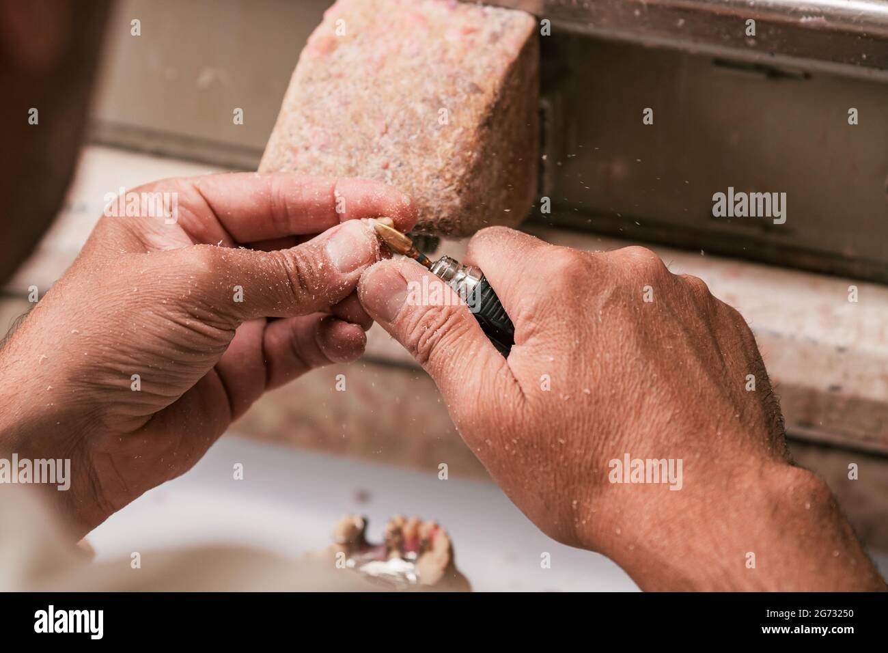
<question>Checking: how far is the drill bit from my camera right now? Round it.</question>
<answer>45 cm</answer>
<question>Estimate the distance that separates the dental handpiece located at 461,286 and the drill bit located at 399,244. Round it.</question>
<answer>3 cm</answer>
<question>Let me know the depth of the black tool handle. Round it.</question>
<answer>43 cm</answer>
